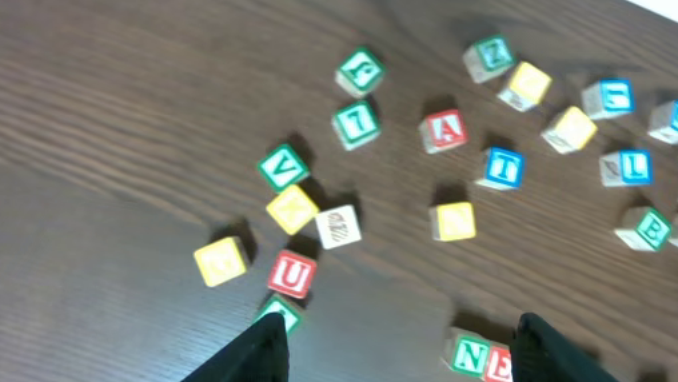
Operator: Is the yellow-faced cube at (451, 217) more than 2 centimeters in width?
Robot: yes
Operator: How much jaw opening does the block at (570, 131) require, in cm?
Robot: 3.9 centimeters
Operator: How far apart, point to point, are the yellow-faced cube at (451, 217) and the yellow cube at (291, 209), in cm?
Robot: 13.3 centimeters
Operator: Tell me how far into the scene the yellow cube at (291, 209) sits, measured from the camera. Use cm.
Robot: 34.8 centimeters
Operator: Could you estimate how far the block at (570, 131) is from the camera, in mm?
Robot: 395 millimeters
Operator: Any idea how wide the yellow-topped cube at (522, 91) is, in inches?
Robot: 1.4 inches
